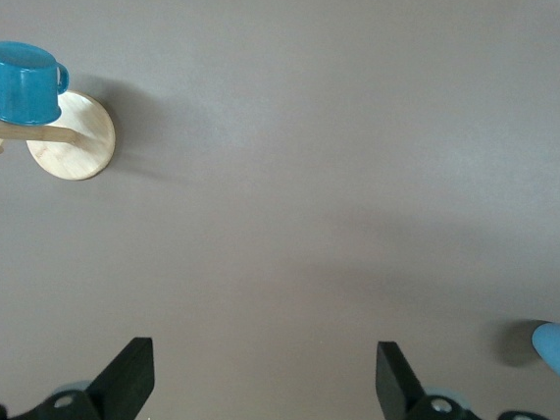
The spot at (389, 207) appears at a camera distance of 58.6 centimetres.
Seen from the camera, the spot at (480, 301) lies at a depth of 60.1 centimetres.
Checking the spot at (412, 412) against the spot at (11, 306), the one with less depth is the spot at (412, 412).
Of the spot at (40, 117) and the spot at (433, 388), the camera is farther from the spot at (433, 388).
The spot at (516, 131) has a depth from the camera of 56.4 centimetres.
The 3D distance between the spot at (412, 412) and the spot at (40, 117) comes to 49.8 centimetres.
